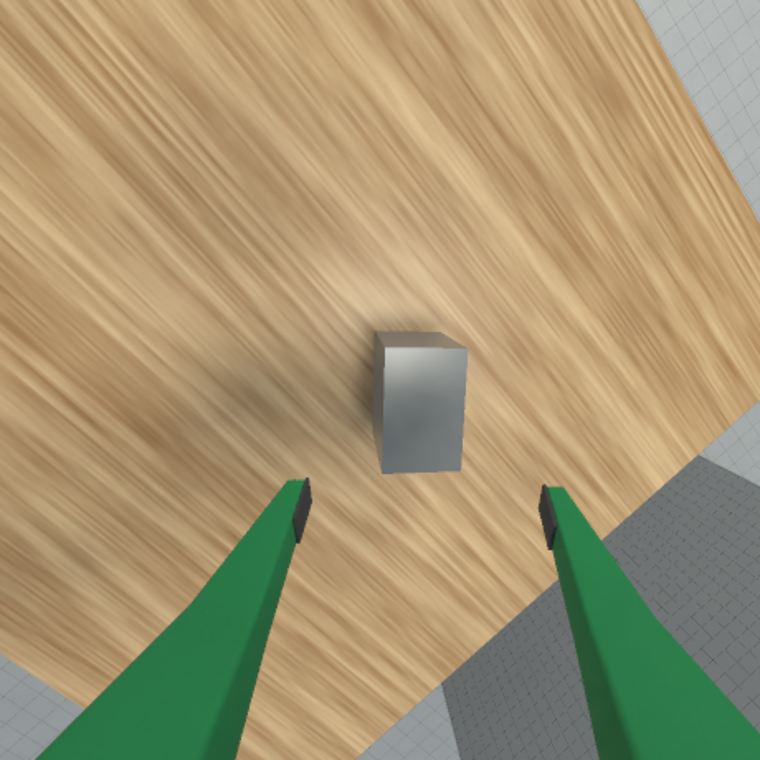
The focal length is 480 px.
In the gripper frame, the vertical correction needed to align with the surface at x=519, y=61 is 114 mm up.
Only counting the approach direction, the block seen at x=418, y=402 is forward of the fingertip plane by 90 mm.
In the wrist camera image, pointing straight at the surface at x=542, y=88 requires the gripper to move up.
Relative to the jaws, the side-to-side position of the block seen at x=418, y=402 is 5 mm left.
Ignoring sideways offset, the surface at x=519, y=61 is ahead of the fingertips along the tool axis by 221 mm.
